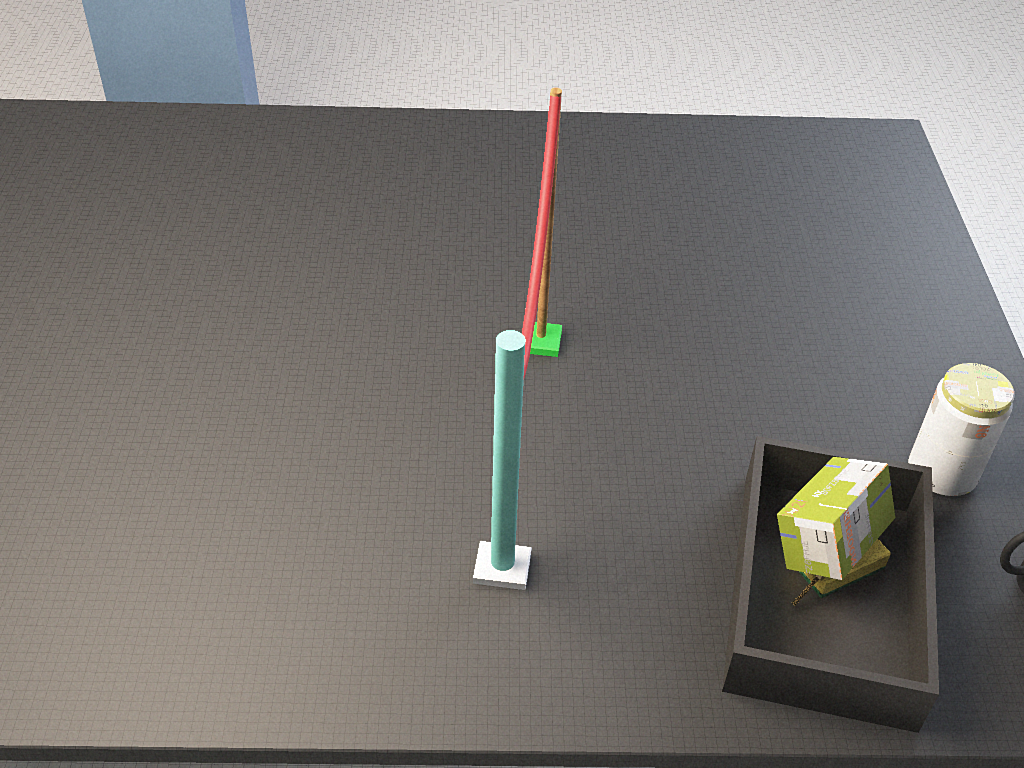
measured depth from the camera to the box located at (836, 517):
1.2 m
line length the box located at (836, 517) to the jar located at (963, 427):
0.2 m
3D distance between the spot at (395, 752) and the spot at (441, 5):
3.0 m
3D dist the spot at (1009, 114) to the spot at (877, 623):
2.5 m
